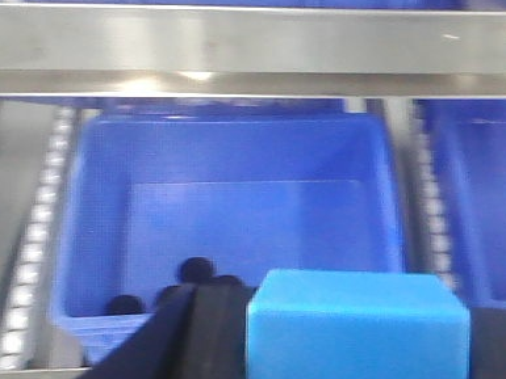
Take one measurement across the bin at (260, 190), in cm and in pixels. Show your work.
True size ≈ 46.8 cm
Endpoints: (58, 251), (389, 152)
Apparent size = √((389 − 58)² + (251 − 152)²) = 345 px
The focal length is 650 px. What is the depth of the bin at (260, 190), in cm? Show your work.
Depth = focal length × true size / apparent size = 650 × 46.8 / 345 = 88.2 cm
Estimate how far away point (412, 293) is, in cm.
10.3
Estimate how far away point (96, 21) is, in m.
0.52
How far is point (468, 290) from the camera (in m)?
1.01
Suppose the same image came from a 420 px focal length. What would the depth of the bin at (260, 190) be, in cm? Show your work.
Depth = focal length × true size / apparent size = 420 × 46.8 / 345 = 57.0 cm
